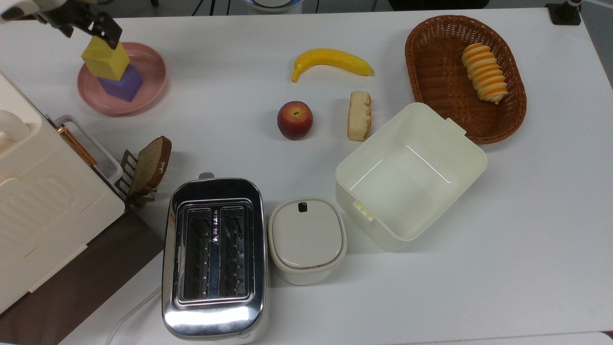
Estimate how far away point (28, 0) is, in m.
0.629
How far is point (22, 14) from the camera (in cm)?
65.0
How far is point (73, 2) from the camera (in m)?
0.691
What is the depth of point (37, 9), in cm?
65.5
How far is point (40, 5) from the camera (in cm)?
64.4
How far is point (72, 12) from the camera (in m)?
0.699
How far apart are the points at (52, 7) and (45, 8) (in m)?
0.009
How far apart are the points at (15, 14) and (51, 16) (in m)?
0.050
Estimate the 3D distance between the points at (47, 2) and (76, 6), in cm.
6.4
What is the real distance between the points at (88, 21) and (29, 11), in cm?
10.0
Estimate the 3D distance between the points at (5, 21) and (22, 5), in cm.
4.4
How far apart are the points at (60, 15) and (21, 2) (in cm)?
6.5
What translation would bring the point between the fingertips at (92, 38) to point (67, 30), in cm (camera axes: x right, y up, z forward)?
-4.2, 1.1, -1.2
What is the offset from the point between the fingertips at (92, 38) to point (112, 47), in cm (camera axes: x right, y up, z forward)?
4.3, -2.1, -1.0
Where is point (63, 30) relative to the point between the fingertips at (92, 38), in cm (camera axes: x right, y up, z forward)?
-4.2, 0.8, -2.5
